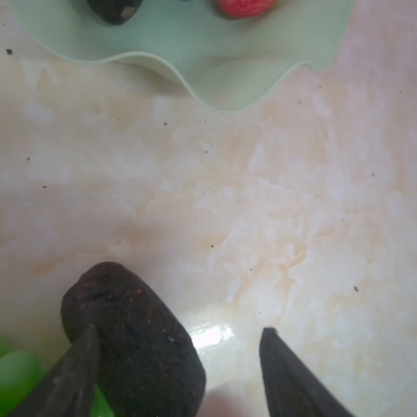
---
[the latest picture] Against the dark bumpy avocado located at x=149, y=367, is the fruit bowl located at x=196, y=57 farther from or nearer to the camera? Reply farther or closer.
farther
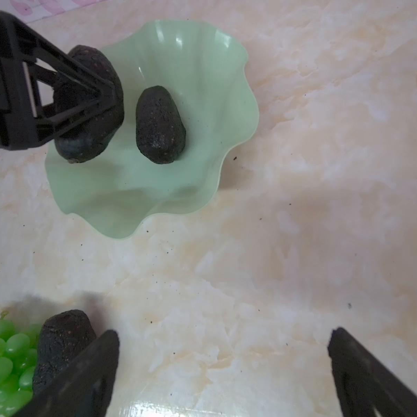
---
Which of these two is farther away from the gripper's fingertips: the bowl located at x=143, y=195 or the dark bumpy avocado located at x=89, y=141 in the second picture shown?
bowl
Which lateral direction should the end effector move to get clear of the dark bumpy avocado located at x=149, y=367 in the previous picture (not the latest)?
right
